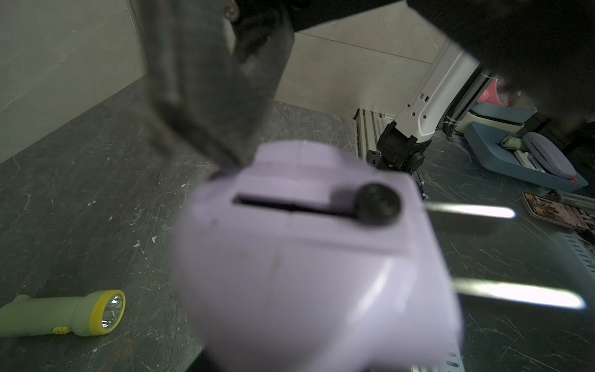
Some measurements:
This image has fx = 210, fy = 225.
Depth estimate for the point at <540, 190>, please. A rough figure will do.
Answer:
Around 57 centimetres.
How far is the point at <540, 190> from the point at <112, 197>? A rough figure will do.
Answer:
roughly 102 centimetres
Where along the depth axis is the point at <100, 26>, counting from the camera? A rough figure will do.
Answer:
Close to 53 centimetres.
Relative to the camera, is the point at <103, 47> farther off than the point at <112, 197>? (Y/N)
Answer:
Y
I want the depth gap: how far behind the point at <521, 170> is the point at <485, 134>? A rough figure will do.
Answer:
The point at <485, 134> is 10 centimetres farther back.
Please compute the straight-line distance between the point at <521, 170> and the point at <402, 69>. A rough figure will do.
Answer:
I get 41 centimetres.
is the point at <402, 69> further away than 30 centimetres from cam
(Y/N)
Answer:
Y
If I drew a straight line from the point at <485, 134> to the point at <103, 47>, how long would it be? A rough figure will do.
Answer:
That's roughly 114 centimetres.
